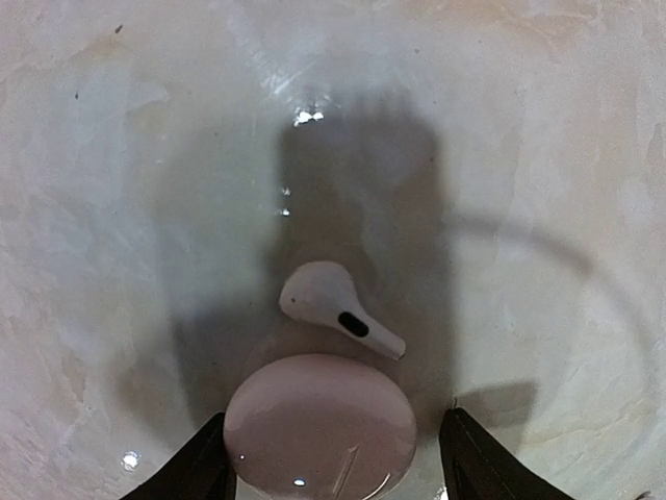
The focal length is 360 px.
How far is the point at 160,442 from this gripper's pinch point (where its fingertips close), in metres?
0.061

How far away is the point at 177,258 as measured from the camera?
0.269 feet

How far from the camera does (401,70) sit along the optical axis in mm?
71

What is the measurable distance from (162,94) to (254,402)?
0.249 feet

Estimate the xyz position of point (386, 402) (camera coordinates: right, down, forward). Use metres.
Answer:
(0.012, 0.036, 0.077)

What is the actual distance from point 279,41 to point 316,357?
7.4cm

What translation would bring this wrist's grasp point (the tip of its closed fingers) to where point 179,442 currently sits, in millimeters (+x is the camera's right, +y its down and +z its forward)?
(-52, 11, 4)

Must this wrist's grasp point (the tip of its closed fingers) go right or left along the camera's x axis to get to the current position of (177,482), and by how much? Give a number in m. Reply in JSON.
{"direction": "left", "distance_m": 0.034}

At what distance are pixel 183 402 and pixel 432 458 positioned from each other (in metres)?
0.080

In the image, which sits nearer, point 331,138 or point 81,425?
point 331,138

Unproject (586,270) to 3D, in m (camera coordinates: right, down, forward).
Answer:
(0.071, 0.006, 0.083)

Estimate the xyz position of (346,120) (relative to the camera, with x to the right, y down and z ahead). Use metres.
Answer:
(0.003, -0.028, 0.074)

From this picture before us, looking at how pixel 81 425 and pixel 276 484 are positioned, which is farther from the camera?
pixel 81 425

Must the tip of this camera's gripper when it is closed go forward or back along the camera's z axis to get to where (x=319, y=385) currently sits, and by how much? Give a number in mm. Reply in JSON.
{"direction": "back", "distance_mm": 17}

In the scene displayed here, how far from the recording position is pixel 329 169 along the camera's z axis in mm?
77

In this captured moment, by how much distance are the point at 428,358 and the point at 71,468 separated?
0.519 feet

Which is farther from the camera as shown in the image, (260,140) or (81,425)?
(81,425)

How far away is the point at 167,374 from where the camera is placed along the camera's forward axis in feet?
0.297

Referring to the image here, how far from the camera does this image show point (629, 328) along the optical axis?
88 mm

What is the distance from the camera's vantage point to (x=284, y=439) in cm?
7.5

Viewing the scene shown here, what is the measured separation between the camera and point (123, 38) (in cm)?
6.8

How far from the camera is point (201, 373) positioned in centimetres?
9.0

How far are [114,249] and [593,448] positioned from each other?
7.22 inches

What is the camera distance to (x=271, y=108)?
74mm

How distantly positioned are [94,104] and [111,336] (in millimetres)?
65
